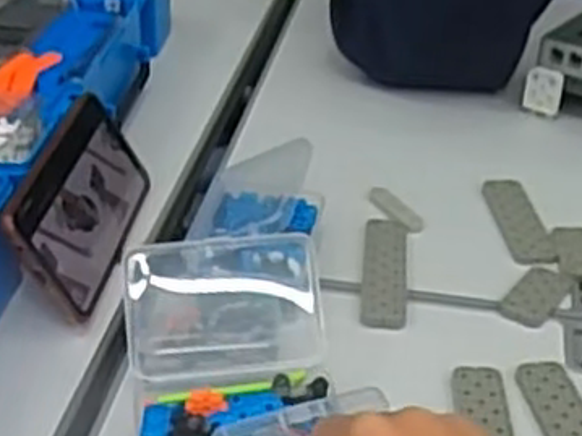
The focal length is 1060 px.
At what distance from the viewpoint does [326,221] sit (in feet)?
2.140

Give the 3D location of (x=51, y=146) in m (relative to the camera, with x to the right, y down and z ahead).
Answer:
(-0.137, -0.041, 0.597)

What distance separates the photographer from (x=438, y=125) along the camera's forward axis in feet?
2.588

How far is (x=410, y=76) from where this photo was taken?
0.814 metres

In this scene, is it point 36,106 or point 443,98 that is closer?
point 36,106

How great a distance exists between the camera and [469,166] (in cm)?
73.7

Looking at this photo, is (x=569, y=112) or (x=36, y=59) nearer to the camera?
(x=36, y=59)

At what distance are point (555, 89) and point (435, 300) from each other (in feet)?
0.814

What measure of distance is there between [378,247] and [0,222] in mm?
224

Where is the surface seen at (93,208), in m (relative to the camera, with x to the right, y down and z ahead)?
(-0.115, -0.006, 0.612)

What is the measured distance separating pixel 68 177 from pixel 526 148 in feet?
1.131

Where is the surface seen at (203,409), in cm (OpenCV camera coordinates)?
(-4.0, 8.8, 48.6)

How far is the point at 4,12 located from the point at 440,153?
35.0cm

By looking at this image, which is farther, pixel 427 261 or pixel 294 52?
pixel 294 52

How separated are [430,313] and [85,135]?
23.1 cm

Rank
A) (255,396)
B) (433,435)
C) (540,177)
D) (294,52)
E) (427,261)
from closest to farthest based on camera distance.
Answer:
(433,435)
(255,396)
(427,261)
(540,177)
(294,52)

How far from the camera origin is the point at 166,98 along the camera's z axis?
78.8cm

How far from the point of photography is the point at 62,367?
1.794 feet

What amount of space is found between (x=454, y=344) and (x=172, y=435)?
0.170m

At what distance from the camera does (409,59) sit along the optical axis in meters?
0.794

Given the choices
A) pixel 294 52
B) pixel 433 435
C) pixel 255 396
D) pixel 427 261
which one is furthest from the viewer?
pixel 294 52

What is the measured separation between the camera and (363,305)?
58.4 cm

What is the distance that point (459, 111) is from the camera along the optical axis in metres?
0.805
